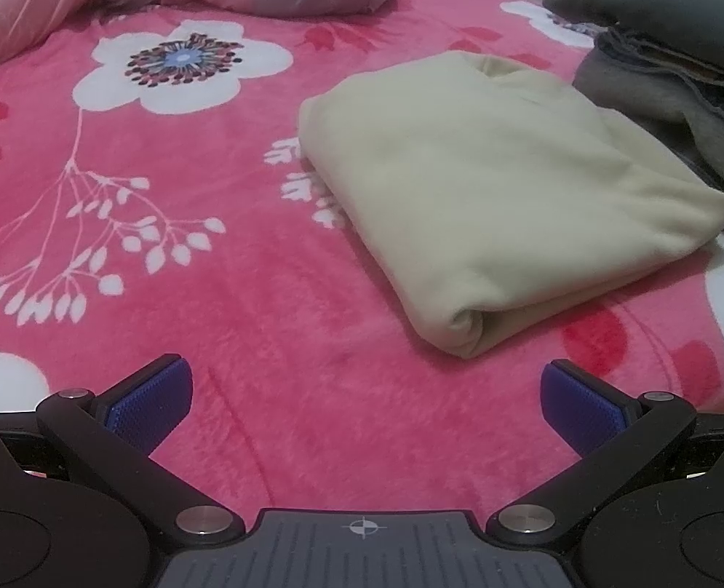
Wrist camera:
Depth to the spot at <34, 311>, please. 0.281m
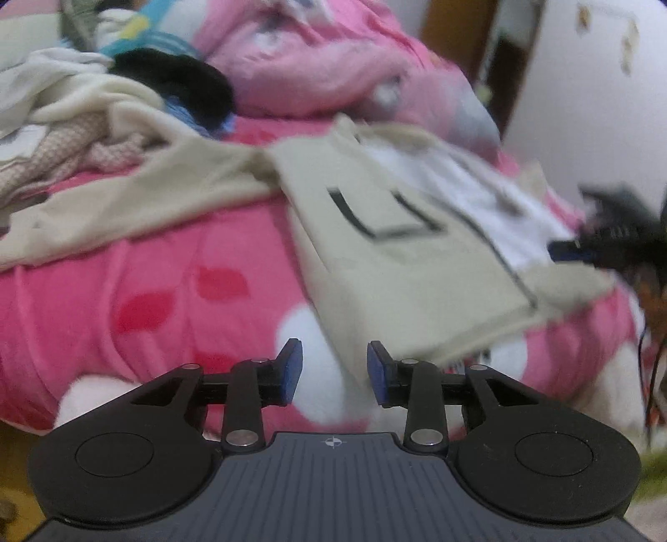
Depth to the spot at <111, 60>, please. 0.353m
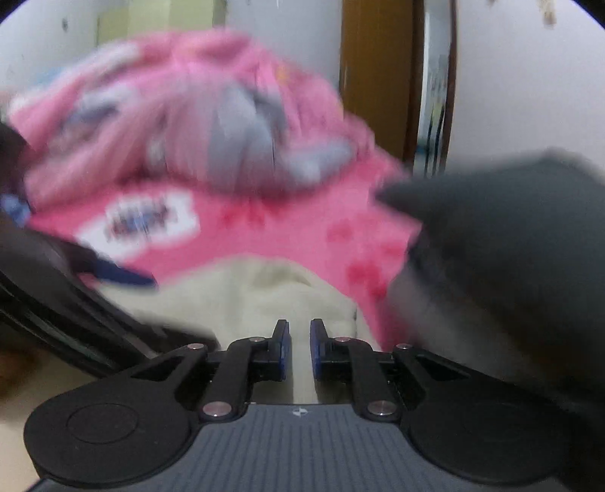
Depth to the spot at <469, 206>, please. 0.088m
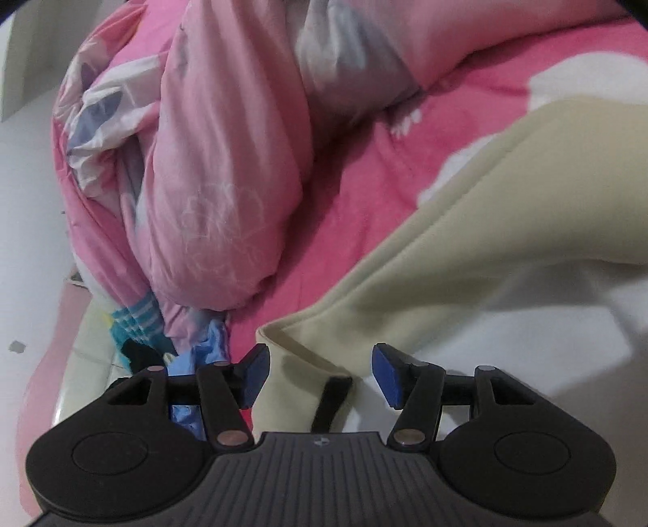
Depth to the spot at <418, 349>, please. 0.136m
